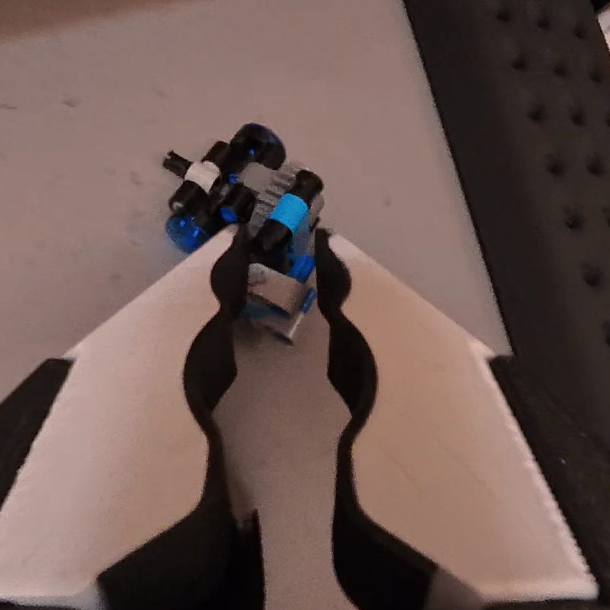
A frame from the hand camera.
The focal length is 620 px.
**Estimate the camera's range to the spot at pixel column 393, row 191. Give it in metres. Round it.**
Roughly 0.21m.

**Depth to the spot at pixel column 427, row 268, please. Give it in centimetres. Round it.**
Roughly 21cm.

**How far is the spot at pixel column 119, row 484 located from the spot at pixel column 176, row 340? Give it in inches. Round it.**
Roughly 1in.

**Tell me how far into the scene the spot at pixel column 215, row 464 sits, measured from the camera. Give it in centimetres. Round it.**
Roughly 8cm.

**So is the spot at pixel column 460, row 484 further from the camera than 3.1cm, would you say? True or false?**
True.

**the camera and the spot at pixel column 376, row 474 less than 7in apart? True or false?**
True.

